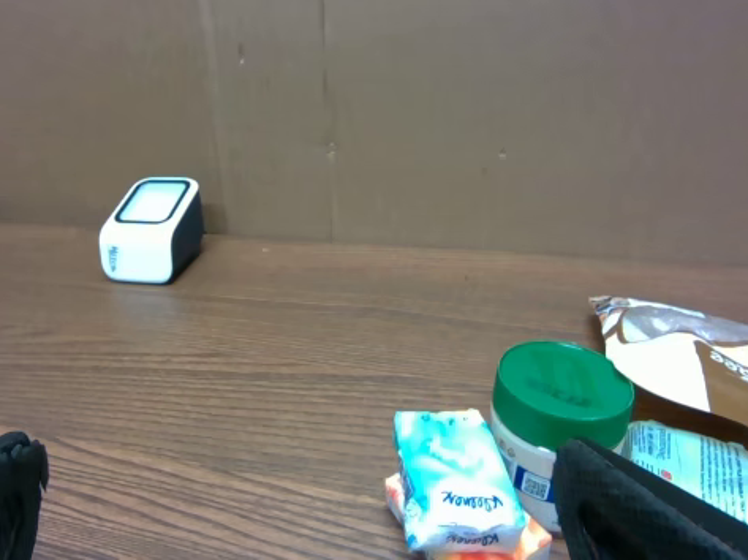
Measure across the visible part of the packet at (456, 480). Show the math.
Actual span ≈ 5.1 cm
Edge pixels: (403, 487), (507, 475)
Span in pixels = √((507 - 403)² + (487 - 475)²) = 105 px
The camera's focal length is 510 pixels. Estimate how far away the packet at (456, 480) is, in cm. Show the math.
Distance = focal length × actual span / span in pixels = 510 × 5.1 / 105 = 24.8 cm
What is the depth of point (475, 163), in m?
0.570
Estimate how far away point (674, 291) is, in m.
0.500
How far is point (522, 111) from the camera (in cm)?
53.2
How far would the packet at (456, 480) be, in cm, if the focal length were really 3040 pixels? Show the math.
Distance = focal length × actual span / span in pixels = 3040 × 5.1 / 105 = 147.7 cm
